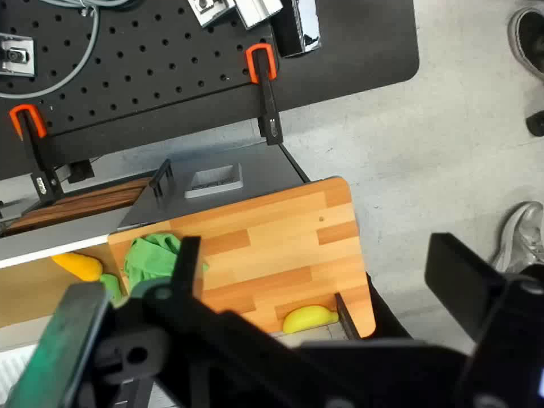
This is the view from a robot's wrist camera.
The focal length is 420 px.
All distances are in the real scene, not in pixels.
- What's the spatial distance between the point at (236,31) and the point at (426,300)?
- 1.21 meters
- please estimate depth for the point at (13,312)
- 0.84 meters
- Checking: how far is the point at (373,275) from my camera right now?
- 1.36 meters
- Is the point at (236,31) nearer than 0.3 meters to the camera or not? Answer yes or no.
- no
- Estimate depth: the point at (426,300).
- 1.40 meters
